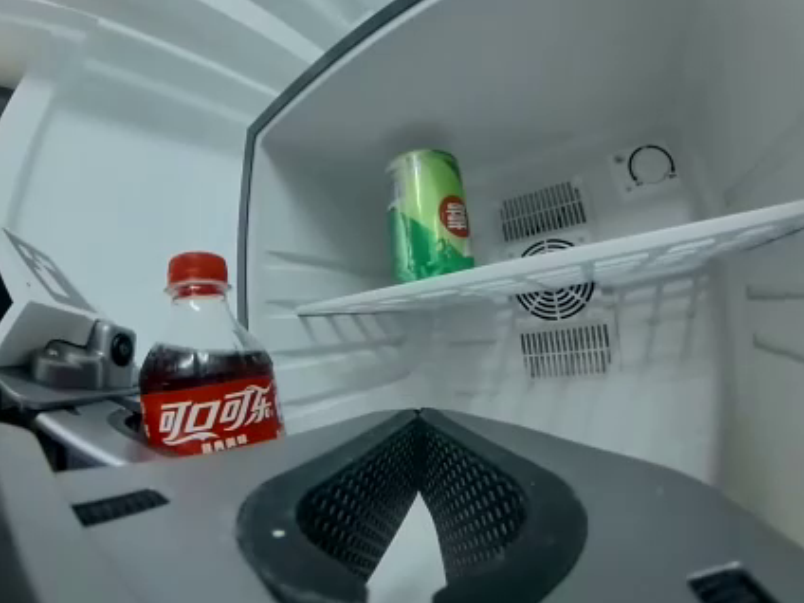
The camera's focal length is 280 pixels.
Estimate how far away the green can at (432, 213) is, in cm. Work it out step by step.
Real span ≈ 5.7 cm
Edges: (390, 218), (466, 209)
Span in pixels = √((466 − 390)² + (218 − 209)²) = 77 px
Depth = focal length × real span ÷ span in pixels = 280 × 5.7 ÷ 77 = 20.7 cm
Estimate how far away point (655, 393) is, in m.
0.212
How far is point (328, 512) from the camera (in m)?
0.059
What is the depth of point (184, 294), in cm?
10.6
